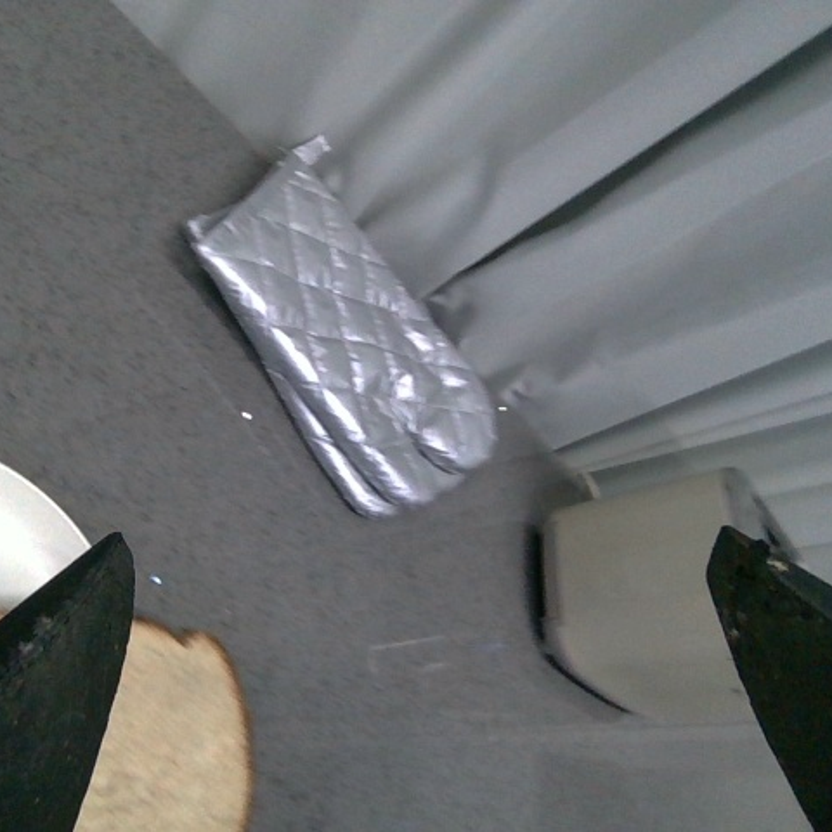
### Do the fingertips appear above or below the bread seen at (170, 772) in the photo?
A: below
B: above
B

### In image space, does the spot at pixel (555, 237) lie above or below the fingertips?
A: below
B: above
B

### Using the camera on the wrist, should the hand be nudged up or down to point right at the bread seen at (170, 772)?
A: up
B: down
B

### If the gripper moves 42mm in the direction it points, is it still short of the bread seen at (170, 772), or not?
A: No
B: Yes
B

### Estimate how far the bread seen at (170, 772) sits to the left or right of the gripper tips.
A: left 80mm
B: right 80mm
A

